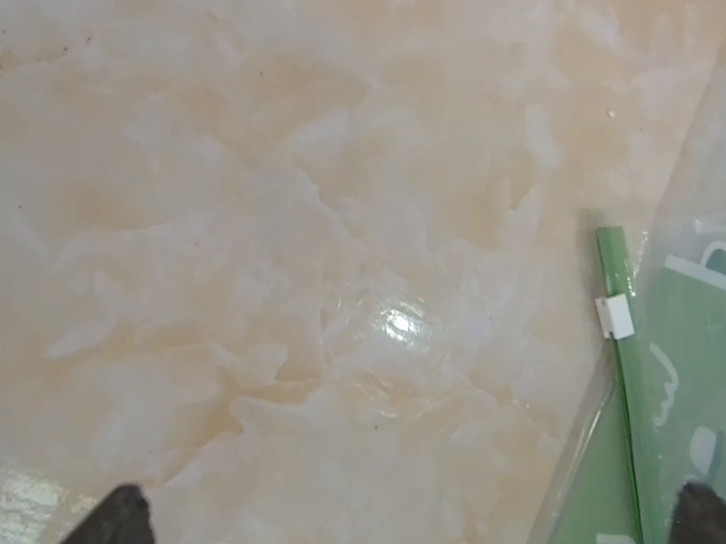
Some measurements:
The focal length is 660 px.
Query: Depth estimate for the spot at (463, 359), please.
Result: About 24 cm from the camera.
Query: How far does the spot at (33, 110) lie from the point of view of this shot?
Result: About 21 cm from the camera.
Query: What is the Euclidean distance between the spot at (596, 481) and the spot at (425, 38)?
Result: Roughly 16 cm.
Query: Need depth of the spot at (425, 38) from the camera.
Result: Estimated at 24 cm.
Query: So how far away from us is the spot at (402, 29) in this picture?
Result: The camera is 24 cm from the spot at (402, 29).
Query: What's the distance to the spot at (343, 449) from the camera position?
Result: 23 cm from the camera.
